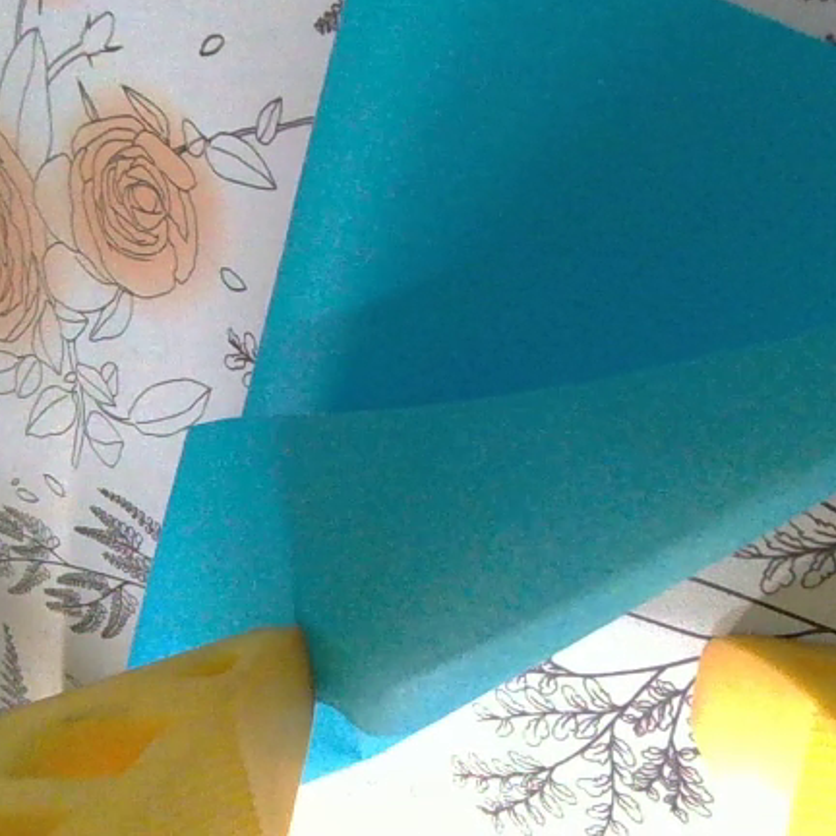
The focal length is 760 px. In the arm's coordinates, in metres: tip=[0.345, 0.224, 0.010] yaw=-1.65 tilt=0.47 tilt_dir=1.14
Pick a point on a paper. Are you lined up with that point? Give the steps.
Paper: pixel (627, 295)
Going straight down, the gripper lands at: (526, 658)
Error right in the image ≈ 0.011 m
Error up in the image ≈ 0.046 m
Image right, in the arm's axes = (cos(yaw), sin(yaw)) = (cos(-1.65), sin(-1.65)) = (-0.079, -0.997)
Image up, in the arm's axes = (-sin(yaw), cos(yaw)) = (0.997, -0.079)
Move = error right × image right + error up × image up = 0.011 × (-0.079, -0.997) + 0.046 × (0.997, -0.079) = (0.045, -0.015) m
New position = tip + move = (0.345, 0.224) + (0.045, -0.015) = (0.390, 0.209) m
Distance to move = √(0.045² + (-0.015)²) = 0.047 m
Lined up (within 0.02 m)? 0.047 ≥ 0.02, so no
